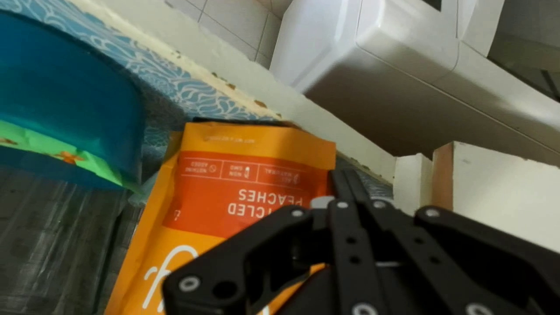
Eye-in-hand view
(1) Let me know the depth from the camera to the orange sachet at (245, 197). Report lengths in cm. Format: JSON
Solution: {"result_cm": 16.3}
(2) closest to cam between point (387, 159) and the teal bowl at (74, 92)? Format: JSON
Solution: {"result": "teal bowl at (74, 92)"}
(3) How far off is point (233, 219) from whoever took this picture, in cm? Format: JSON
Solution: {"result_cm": 16.1}
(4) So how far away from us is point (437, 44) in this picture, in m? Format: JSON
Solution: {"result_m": 0.248}
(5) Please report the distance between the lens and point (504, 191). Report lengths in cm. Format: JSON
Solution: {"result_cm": 19.8}
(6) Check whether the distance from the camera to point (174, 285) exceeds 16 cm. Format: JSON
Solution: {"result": false}
